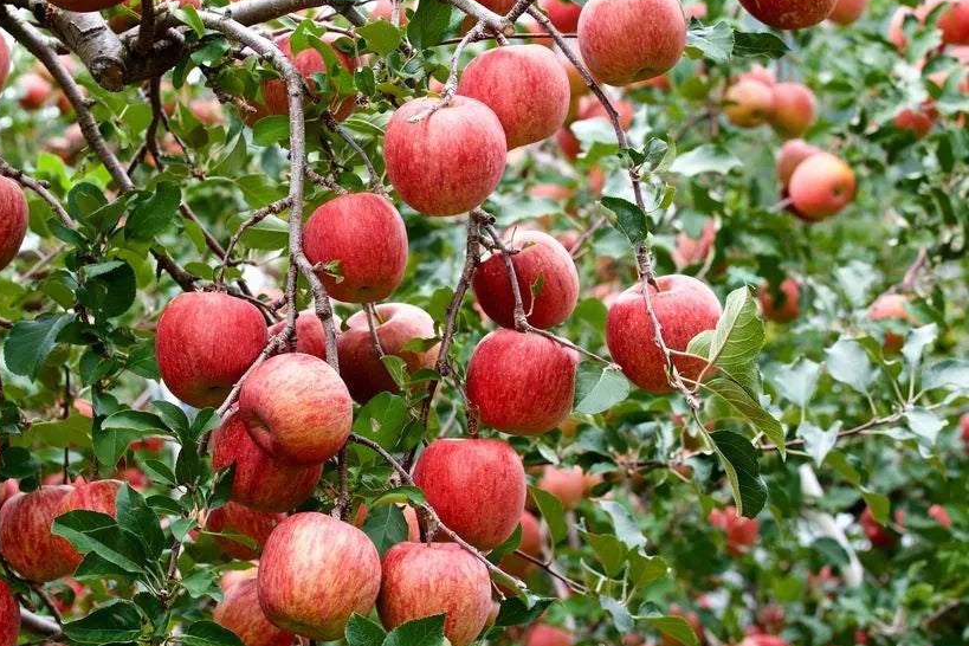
Let me know the depth of the apple at (x=317, y=576). Give it in centimeters. Just the number.
=> 113.3
Tell me the distance from the viewpoint to the point at (x=127, y=621). Give it in centimeters. Just the number.
=> 117.9
The point at (x=327, y=554) nearer to the lens than the point at (x=121, y=286)?
=> Yes
